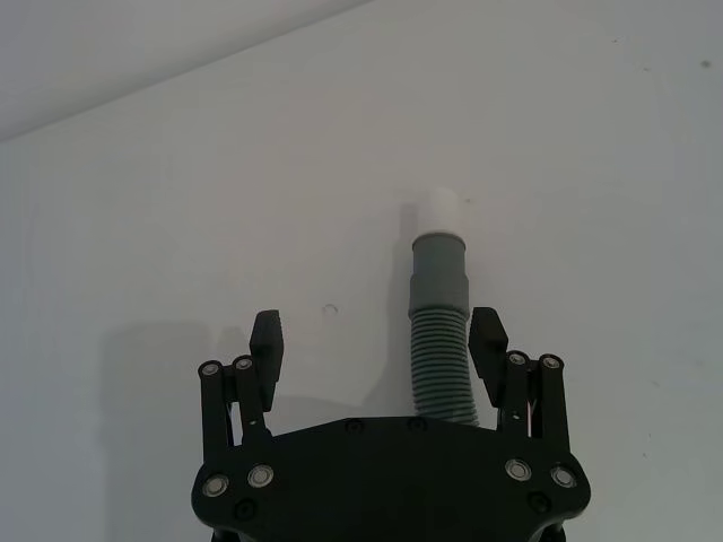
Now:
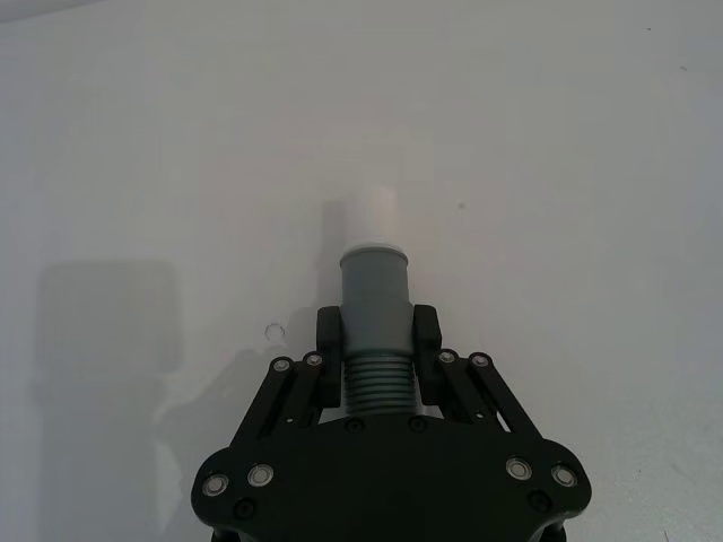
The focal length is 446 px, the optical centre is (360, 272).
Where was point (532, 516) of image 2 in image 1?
on the gripper
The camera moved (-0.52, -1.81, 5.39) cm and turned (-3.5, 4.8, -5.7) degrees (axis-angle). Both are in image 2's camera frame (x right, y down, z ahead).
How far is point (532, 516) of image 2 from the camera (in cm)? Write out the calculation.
Same point in image 1: it moves with the camera, so can't triangulate
Depth by eye ≈ 9.3 cm
